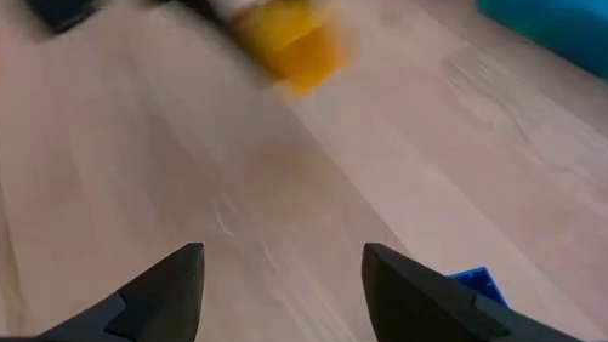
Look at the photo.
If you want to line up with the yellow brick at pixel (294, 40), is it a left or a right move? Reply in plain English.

Aligning the TCP with the yellow brick at pixel (294, 40) requires a shift to the right.

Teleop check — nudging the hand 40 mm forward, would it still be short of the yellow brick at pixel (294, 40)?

yes

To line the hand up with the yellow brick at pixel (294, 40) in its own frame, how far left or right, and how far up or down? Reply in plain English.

In gripper coordinates, pointing the fingers straight at the yellow brick at pixel (294, 40) calls for a shift of 10 mm right and 56 mm up.

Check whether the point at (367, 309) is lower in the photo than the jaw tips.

Yes.

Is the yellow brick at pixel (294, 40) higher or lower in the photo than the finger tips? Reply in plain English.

In the photo, the yellow brick at pixel (294, 40) appears higher than the finger tips.

